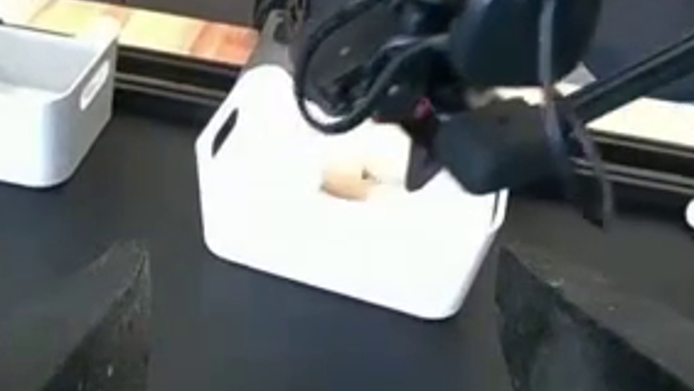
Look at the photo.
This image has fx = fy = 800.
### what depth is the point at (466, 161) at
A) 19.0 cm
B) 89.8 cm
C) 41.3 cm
C

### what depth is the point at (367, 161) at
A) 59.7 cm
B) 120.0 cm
A

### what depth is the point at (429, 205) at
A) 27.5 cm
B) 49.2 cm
B

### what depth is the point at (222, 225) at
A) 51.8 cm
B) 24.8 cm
A

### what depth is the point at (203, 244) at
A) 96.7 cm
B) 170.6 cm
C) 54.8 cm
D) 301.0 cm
C

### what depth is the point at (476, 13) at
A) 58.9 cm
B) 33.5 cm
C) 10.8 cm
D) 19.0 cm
B

